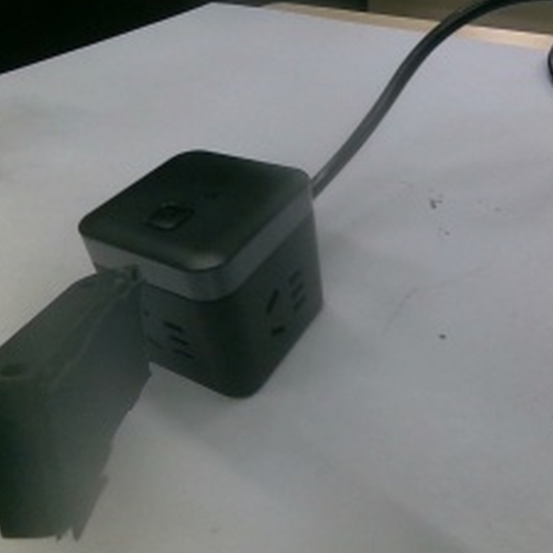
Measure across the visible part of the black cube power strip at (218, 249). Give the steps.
Physical span ≈ 8.0 cm
Edges: (167, 162), (281, 355)
Span in the image = √((281 − 167)² + (355 − 162)²) = 224 px
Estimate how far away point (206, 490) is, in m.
0.154
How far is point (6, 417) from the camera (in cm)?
6.4
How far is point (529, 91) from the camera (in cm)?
34.9
